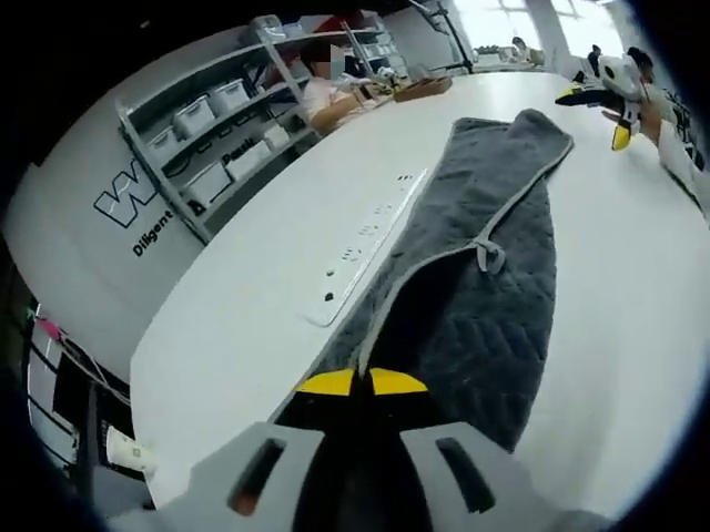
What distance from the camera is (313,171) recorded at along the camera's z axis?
1.990ft

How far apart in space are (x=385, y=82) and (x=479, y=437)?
1.54 m

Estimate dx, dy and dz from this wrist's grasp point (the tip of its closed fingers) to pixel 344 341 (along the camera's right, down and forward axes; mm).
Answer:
(-11, 18, 78)

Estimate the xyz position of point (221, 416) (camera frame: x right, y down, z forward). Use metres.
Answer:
(-0.158, 0.172, 0.192)

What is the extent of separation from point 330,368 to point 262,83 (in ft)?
10.39

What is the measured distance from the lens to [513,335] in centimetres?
13.3

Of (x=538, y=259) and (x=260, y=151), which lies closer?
(x=538, y=259)

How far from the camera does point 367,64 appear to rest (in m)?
2.48

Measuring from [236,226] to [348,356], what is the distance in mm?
563

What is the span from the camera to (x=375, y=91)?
1052 mm

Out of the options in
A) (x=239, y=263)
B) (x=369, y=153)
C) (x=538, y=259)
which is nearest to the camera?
(x=538, y=259)

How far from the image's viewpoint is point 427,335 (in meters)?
0.17

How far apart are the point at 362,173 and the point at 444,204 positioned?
233mm

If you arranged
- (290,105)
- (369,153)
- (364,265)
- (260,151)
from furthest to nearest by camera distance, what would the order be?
(290,105) → (260,151) → (369,153) → (364,265)

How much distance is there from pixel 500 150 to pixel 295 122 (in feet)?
9.18

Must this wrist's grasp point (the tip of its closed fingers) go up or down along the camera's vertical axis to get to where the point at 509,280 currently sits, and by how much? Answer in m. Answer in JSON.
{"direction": "up", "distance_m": 0.038}

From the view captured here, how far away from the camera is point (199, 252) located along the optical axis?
6.344 feet

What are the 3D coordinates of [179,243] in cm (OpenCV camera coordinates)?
(-173.9, -21.5, 176.1)

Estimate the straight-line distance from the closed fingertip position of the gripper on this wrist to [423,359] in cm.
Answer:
6.3

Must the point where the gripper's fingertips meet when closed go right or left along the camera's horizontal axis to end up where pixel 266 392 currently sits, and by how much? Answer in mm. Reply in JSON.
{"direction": "left", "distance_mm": 90}

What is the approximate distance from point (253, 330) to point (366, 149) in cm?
50.0

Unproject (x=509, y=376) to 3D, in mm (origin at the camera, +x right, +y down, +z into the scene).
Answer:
(98, 72, 117)

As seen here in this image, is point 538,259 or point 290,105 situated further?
point 290,105

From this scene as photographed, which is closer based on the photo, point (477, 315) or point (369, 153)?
point (477, 315)

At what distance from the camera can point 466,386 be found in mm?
129

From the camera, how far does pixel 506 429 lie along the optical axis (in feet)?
0.32

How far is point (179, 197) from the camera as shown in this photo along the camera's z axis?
1244mm
